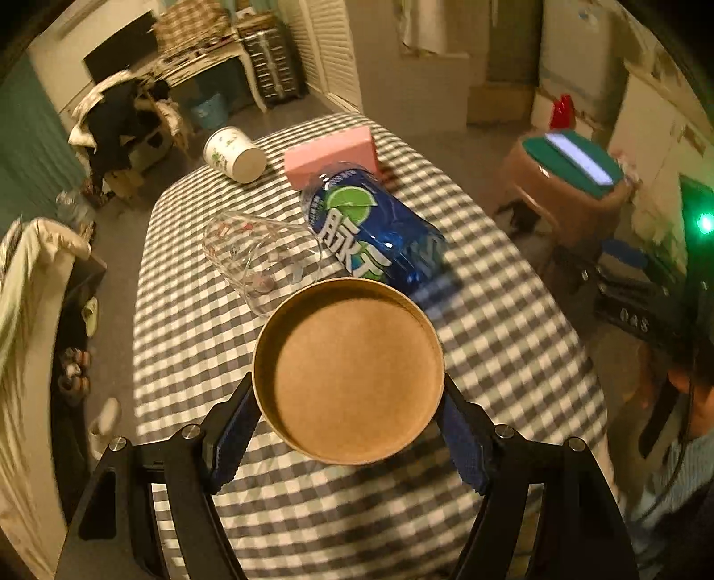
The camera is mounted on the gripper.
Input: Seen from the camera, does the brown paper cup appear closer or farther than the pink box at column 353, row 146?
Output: Closer.
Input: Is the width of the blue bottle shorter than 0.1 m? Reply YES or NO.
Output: YES.
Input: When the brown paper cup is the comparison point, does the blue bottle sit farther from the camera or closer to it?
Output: Farther.
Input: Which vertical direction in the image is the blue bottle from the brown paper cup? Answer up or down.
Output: Up.
